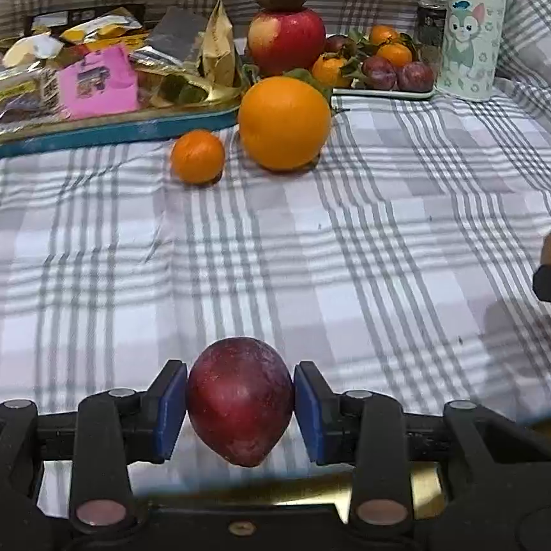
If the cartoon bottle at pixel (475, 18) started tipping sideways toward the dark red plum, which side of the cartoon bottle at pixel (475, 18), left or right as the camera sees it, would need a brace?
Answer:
Left
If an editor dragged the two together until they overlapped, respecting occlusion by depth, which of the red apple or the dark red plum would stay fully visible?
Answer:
The dark red plum
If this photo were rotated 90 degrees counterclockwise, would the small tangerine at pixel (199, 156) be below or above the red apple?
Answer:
Below
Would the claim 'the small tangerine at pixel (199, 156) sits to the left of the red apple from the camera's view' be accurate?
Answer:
Yes
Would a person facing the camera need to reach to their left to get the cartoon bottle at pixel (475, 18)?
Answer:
Yes
